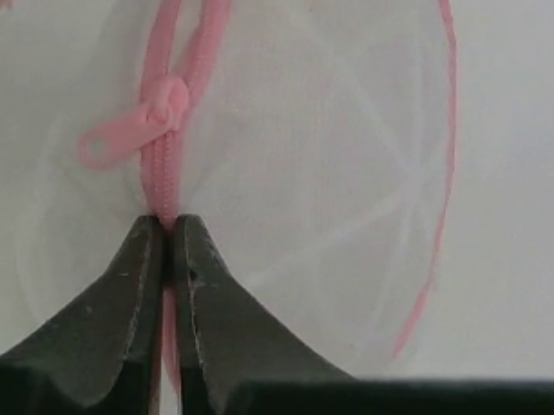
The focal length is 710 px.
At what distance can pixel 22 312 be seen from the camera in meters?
0.245

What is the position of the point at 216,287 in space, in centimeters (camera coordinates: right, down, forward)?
(-0.9, 1.2, 10.6)

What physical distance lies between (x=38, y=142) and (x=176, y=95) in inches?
5.72

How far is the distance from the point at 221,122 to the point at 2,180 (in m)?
0.137

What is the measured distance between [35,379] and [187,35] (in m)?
0.115

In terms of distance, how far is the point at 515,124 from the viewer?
0.390 metres

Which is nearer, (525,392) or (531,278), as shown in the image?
(525,392)

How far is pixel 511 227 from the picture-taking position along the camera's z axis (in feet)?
1.213

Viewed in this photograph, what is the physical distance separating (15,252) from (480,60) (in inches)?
10.40

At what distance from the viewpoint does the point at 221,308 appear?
9.8cm

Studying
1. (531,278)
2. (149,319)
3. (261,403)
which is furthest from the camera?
(531,278)

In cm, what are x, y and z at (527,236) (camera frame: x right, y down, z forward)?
(12.4, 1.3, 37.4)

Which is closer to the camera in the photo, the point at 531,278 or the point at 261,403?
the point at 261,403

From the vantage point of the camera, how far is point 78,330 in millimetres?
88

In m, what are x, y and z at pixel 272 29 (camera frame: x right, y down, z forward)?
(-0.001, -0.039, 0.156)

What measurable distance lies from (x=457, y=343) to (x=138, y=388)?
0.287 m

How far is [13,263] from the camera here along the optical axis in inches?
9.74

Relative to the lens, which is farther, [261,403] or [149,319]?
[149,319]

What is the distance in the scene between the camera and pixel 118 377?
0.072 metres

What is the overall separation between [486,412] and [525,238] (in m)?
0.356

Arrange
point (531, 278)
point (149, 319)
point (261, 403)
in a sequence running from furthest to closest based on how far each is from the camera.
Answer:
point (531, 278) → point (149, 319) → point (261, 403)

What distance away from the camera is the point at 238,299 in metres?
0.102

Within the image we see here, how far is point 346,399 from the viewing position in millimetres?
35
